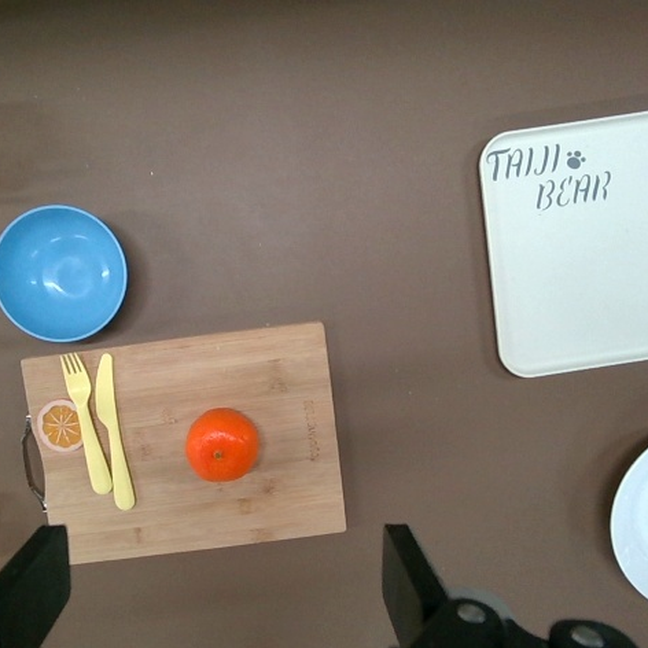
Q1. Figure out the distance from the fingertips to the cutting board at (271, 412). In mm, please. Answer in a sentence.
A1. From the fingertips, the distance to the cutting board comes to 416 millimetres.

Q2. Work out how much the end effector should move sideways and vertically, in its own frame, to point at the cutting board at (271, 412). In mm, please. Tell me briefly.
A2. Move 20 millimetres to the right and 58 millimetres down.

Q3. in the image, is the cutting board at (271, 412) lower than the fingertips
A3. No.

